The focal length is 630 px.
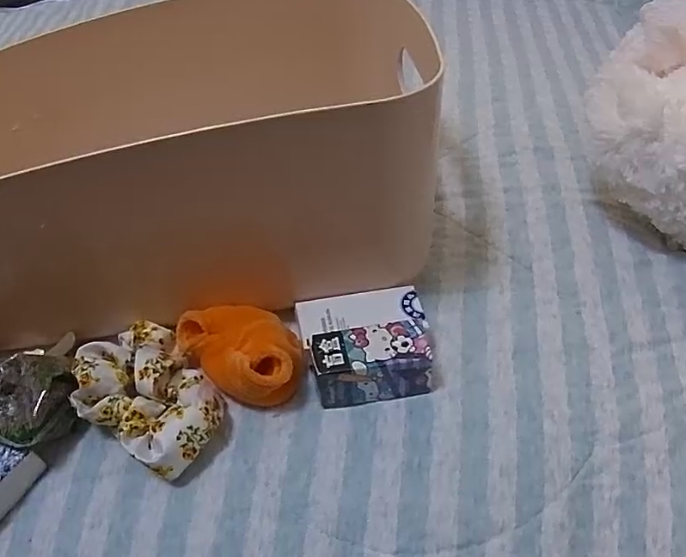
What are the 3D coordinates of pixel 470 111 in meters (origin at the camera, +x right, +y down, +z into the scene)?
(0.091, -0.122, 0.443)

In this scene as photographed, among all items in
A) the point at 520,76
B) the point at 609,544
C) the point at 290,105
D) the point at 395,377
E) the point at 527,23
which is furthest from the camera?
the point at 527,23

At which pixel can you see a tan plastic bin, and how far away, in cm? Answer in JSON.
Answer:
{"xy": [162, 194], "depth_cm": 24.5}

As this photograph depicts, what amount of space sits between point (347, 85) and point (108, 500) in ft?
0.960

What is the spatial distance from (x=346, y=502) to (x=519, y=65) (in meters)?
0.403

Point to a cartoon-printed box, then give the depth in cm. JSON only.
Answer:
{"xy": [373, 350], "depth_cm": 26.3}

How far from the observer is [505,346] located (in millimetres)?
289

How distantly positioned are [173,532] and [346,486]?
0.072m

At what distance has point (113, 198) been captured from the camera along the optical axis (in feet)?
0.795

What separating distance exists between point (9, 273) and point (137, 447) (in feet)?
0.334

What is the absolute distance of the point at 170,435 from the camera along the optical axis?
0.788 feet

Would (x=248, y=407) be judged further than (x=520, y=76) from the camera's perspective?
No

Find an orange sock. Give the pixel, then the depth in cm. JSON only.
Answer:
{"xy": [243, 352], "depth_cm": 26.4}

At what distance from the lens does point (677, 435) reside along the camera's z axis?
0.815 feet

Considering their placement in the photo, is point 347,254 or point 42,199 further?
point 347,254

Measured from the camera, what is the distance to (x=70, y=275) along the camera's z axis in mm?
269

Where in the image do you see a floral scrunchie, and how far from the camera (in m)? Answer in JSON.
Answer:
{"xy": [150, 401], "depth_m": 0.257}

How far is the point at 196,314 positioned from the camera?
280 mm

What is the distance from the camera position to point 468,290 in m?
0.316

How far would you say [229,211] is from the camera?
25.5cm

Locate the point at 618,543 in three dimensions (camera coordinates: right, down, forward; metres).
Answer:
(0.110, 0.097, 0.218)
